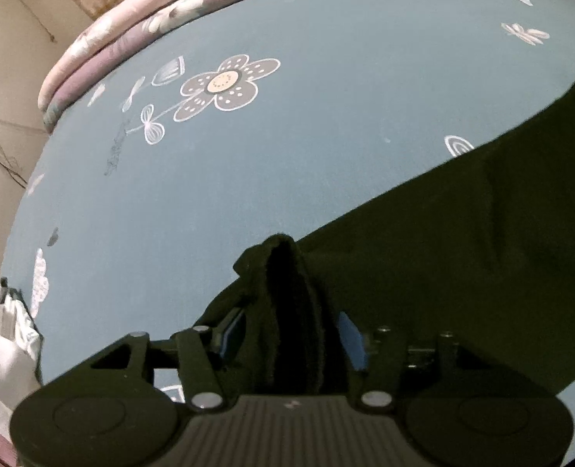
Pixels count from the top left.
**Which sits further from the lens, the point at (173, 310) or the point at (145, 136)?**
the point at (145, 136)

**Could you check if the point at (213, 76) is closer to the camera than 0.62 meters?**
yes

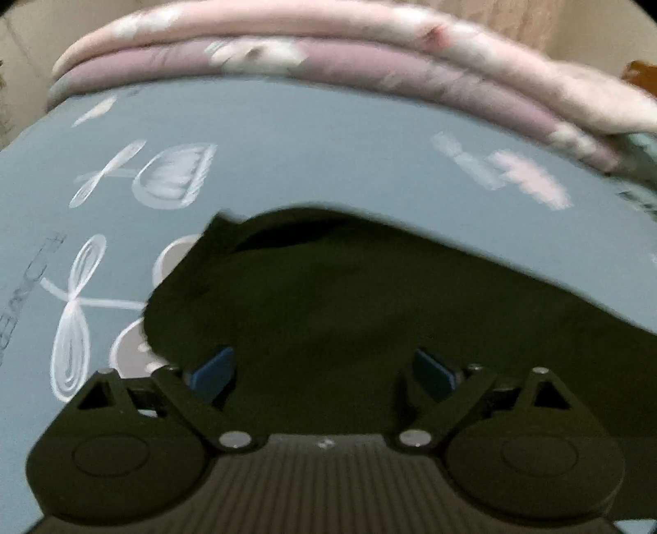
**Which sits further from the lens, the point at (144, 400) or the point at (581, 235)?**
the point at (581, 235)

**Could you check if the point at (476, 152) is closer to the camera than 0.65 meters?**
yes

